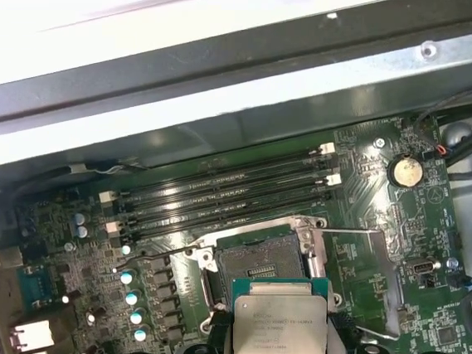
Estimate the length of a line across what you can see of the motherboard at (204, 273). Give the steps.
Real size ≈ 30.5 cm
Endpoints: (23, 299), (457, 237)
Size in the image = √((457 − 23)² + (299 − 237)²) = 438 px
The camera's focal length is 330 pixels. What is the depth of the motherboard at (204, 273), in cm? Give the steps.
Distance from the camera = focal length × real size / size in the image = 330 × 30.5 / 438 = 23.0 cm
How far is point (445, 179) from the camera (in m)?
0.233
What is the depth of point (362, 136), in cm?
23.1
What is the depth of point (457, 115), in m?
0.243
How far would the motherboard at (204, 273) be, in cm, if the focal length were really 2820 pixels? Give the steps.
Distance from the camera = focal length × real size / size in the image = 2820 × 30.5 / 438 = 196.4 cm
